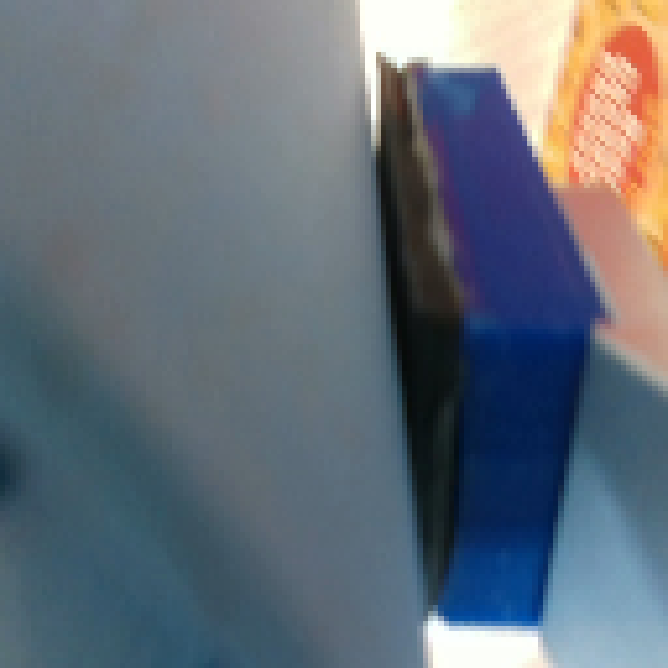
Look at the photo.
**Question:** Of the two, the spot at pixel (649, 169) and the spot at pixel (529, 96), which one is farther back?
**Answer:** the spot at pixel (529, 96)

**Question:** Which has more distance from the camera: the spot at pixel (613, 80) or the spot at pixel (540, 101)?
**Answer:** the spot at pixel (540, 101)

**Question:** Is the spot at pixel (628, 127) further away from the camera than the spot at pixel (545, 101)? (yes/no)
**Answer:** no

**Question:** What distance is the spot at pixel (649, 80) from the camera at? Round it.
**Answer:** ~0.20 meters

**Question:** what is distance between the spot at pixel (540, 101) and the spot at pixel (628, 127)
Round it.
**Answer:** ~0.05 meters

